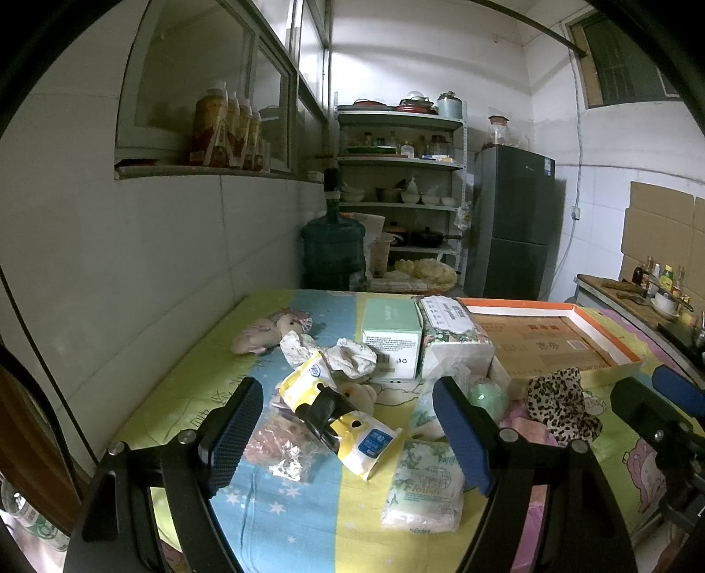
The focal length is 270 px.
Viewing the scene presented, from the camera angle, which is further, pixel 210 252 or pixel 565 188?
pixel 565 188

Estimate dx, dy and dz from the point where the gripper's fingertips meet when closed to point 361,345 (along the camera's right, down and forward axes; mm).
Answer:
(13, 3, 140)

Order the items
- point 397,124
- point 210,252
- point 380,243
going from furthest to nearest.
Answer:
point 397,124 > point 380,243 > point 210,252

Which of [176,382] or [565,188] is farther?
[565,188]

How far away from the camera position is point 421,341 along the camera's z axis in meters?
0.302

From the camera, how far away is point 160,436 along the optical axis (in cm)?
20.6

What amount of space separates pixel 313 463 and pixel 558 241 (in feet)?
8.238

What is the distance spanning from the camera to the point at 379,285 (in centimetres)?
112.7

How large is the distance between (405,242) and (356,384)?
6.478 ft

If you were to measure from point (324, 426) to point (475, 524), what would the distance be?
0.145 meters

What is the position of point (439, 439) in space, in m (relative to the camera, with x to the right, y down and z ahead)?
(0.080, 0.117, 0.210)

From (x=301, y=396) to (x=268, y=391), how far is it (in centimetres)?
9.8

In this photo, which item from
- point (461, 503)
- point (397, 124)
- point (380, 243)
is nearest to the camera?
point (461, 503)

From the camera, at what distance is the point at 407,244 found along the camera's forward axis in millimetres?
2084

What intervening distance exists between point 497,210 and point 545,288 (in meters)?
0.899

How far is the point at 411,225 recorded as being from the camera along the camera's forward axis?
221.0 cm

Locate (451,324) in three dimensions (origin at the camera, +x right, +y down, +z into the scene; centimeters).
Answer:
(12.2, 2.0, 30.7)

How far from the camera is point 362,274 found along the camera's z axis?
1150mm

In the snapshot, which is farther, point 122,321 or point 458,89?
point 458,89

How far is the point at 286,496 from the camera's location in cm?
17.1

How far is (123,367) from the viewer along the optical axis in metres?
0.224

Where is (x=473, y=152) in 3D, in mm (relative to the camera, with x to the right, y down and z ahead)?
(1115, -1398, 1958)

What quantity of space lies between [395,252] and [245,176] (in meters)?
1.678

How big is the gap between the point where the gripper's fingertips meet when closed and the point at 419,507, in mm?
111

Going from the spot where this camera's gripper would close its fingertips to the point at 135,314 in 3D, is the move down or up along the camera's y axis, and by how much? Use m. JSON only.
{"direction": "up", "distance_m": 0.027}

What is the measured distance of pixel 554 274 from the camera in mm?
1876

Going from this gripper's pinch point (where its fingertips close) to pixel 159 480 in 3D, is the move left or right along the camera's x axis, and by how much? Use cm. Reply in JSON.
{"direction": "left", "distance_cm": 5.8}
